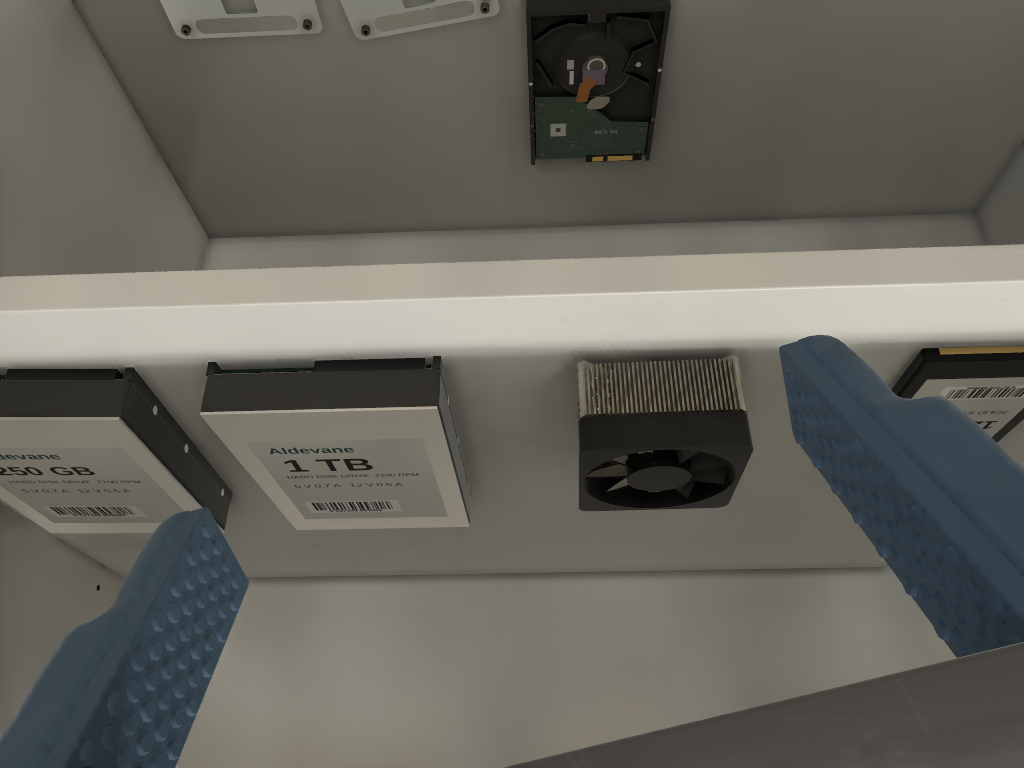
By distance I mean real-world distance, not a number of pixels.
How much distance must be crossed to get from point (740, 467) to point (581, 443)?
70 mm

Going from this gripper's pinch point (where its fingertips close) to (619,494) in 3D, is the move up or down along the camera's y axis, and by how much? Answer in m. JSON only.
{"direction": "down", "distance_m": 0.036}

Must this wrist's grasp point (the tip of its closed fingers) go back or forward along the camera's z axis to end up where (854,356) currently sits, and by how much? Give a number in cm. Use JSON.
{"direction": "back", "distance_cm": 2.1}

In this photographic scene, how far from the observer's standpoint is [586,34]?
58.5 cm

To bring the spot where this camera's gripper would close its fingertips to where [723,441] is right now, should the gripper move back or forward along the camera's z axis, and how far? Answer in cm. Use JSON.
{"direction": "forward", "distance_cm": 16.6}

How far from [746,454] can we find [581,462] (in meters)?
0.07

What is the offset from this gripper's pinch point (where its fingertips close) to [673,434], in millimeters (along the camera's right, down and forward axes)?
(68, 4, 169)

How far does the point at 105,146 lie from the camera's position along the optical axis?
62.4cm

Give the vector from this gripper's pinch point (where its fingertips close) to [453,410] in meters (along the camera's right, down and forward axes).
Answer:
(-0.026, -0.004, 0.233)

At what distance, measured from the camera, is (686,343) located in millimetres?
336

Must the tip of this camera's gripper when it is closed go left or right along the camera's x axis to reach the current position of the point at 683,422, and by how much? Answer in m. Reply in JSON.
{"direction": "right", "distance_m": 0.072}

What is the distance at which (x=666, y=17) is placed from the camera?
56.8cm

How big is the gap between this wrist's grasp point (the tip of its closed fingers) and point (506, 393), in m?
0.22

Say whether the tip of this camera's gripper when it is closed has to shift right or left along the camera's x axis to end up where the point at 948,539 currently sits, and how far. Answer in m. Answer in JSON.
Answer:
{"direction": "right", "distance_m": 0.053}

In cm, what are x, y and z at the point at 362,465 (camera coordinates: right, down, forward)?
(-7.1, 3.9, 38.2)

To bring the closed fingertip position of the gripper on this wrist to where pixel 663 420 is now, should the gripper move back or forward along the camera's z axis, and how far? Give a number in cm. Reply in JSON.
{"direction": "forward", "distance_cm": 17.2}

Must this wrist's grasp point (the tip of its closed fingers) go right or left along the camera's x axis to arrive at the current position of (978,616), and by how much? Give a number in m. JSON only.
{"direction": "right", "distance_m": 0.055}

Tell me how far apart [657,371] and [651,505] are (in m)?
0.07

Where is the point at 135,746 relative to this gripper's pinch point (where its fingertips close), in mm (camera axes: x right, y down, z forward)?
(-52, 36, -39)

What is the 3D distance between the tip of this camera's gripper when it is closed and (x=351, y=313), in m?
0.18
